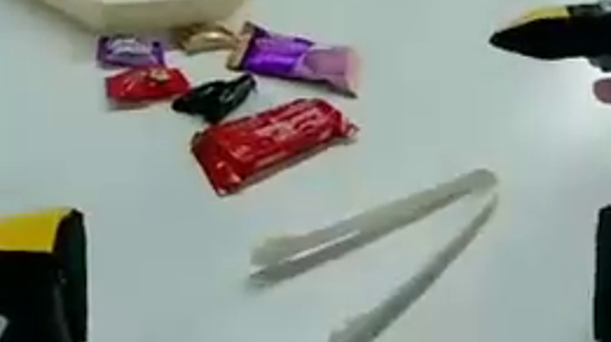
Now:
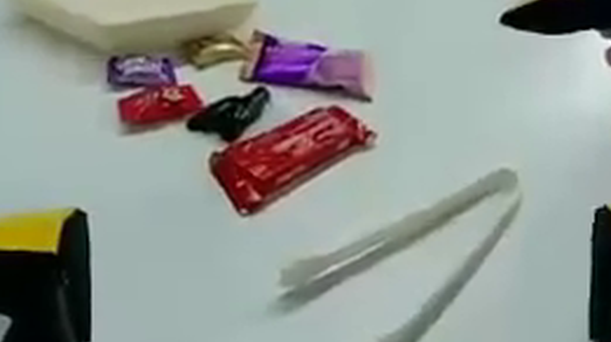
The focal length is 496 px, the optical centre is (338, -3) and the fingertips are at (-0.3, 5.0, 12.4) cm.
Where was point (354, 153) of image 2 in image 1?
[335, 144]
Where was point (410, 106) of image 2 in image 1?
[395, 105]
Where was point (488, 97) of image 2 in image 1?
[473, 105]
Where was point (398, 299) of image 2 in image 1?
[370, 285]
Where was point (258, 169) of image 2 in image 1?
[239, 152]
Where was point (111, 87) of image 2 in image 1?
[100, 65]
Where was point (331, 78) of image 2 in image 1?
[317, 72]
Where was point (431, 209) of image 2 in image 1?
[408, 201]
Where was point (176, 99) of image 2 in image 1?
[163, 79]
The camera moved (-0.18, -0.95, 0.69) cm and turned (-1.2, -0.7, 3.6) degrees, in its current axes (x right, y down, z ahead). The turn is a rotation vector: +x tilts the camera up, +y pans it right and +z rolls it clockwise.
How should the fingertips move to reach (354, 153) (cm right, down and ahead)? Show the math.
Same point in image 1: (335, 144)
Lens distortion: small
Without the rotation = (335, 144) rotated by (1.2, 0.7, -3.6) degrees = (350, 132)
Shift in y = 132 − 153 = -21 px
Pixels from centre = 132 − (-3) = 135 px
Depth = (focal length × move down − pixels from centre × move ahead) / shift = (496 × (-0.95) − 135 × 0.69) / (-21) = (-471.2 − 93.15) / (-21) = -564.35 / (-21) = 26.9 cm
Right of the camera ≈ 0.9 cm
Down from the camera ≈ 8.7 cm
From the fingertips = (right, down, depth) − fingertips = (0.9, 8.7, 26.9) − (-0.3, 5.0, 12.4) = (1.2, 3.7, 14.5) cm
Between the fingers? no
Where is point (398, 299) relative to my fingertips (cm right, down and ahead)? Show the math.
Same point in image 1: (370, 285)
Lens distortion: too large to triangulate
Estimated depth ≈ 17.4 cm
Right of the camera ≈ 2.4 cm
Down from the camera ≈ 12.3 cm
From the fingertips = (right, down, depth) − fingertips = (2.4, 12.3, 17.4) − (-0.3, 5.0, 12.4) = (2.7, 7.3, 5.0) cm
Between the fingers? no
